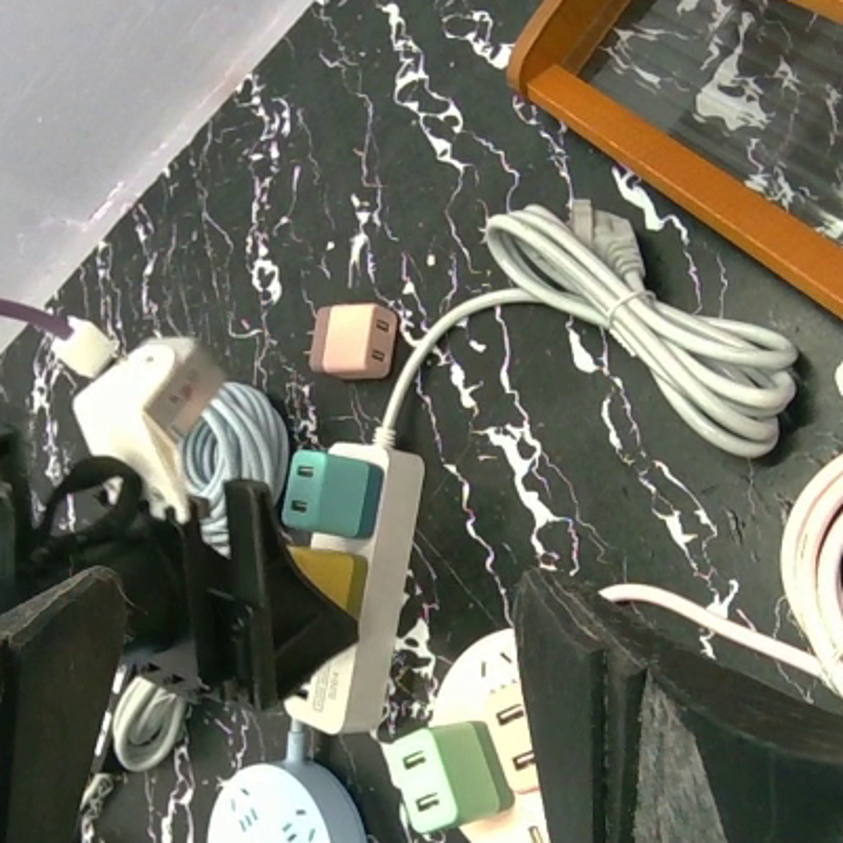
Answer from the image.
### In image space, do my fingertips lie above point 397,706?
yes

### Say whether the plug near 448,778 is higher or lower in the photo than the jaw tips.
lower

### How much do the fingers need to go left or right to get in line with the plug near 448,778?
4 cm right

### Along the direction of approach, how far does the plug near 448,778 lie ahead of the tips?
roughly 4 cm

